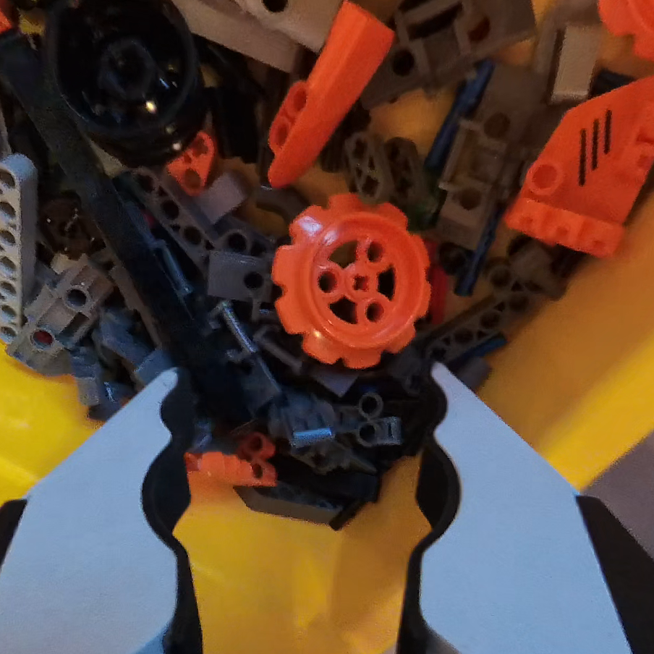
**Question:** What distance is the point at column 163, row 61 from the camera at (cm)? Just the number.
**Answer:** 13.9

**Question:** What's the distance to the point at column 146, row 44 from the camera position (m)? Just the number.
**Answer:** 0.138

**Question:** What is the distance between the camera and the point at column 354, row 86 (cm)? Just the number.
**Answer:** 13.5

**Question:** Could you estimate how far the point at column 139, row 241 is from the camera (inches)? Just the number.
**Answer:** 5.7

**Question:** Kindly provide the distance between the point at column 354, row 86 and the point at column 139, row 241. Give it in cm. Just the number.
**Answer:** 6.0

